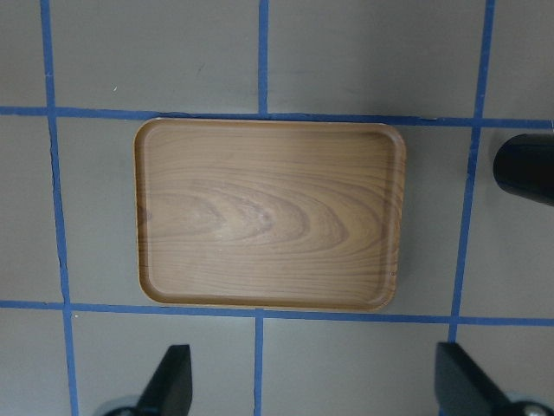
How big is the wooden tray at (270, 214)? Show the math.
True size ≈ 31.1 cm
Edges: (137, 208), (400, 218)
Size in the image = √((400 − 137)² + (218 − 208)²) = 263 px
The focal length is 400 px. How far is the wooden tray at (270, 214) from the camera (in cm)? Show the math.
Depth = focal length × true size ÷ size in the image = 400 × 31.1 ÷ 263 = 47.3 cm
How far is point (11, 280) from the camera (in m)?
0.500
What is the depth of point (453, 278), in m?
0.489
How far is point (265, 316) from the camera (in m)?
0.503
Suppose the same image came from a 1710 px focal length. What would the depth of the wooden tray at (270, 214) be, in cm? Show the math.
Depth = focal length × true size ÷ size in the image = 1710 × 31.1 ÷ 263 = 202.2 cm
